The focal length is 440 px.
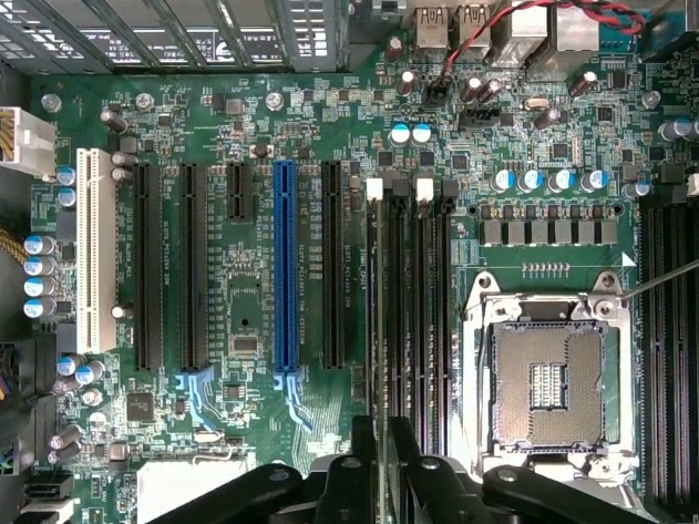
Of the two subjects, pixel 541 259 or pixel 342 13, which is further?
pixel 541 259

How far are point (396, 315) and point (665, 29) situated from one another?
0.168 metres

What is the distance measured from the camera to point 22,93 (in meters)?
0.194

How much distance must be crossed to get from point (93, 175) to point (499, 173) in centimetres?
17.3

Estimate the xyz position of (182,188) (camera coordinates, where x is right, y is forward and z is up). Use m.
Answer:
(-0.073, 0.190, 0.032)

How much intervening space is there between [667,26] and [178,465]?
0.282 meters

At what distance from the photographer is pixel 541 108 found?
19.7 centimetres

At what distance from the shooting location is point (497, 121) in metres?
0.192

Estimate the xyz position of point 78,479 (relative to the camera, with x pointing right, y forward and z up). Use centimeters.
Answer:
(-12.2, 19.3, -9.8)

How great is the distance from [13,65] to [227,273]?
0.127 metres

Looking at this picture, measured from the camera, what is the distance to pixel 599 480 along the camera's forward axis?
0.629ft

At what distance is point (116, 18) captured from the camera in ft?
0.516

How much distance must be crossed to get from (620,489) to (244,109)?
236 millimetres

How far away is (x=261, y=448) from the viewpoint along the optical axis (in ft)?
0.637

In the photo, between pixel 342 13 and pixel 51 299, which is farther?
pixel 51 299

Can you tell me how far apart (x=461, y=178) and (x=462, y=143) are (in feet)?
0.053

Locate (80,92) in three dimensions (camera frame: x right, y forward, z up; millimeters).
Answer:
(-122, 197, 77)

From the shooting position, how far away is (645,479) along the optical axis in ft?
0.640

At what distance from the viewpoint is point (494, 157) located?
198 mm

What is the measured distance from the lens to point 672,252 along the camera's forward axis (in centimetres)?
19.4
